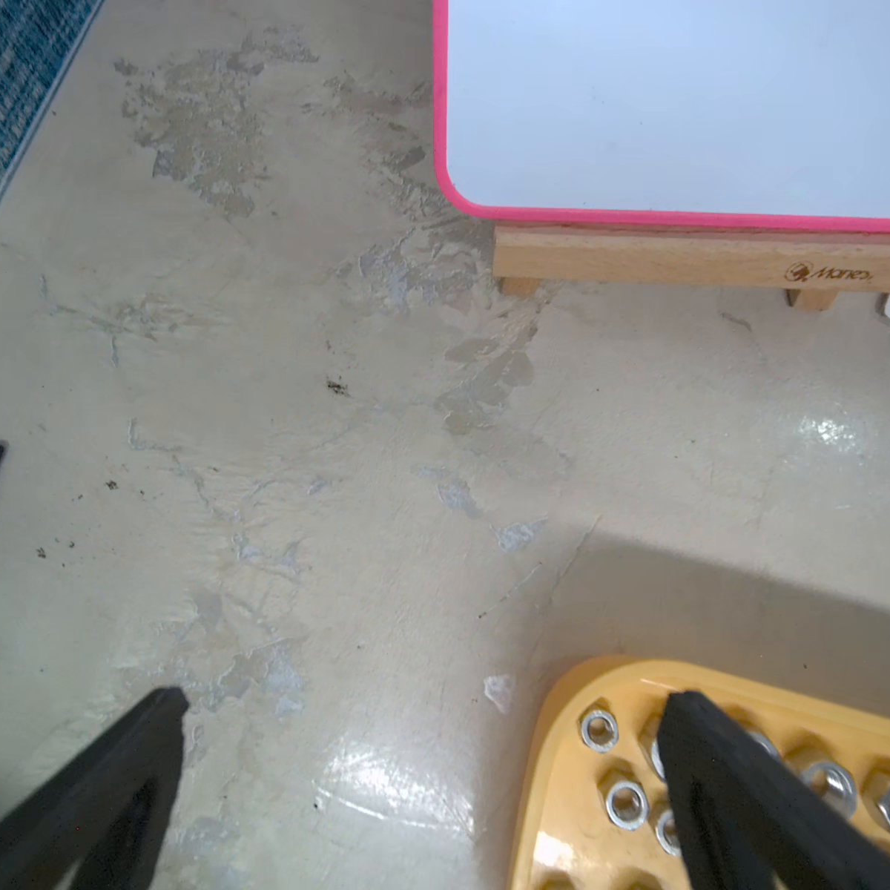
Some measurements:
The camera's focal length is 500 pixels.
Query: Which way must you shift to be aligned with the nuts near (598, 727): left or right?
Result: Right
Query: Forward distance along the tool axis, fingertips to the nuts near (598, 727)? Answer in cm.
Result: 9 cm
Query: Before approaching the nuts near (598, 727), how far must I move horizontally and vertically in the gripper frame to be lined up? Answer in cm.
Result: Right: 8 cm and down: 13 cm
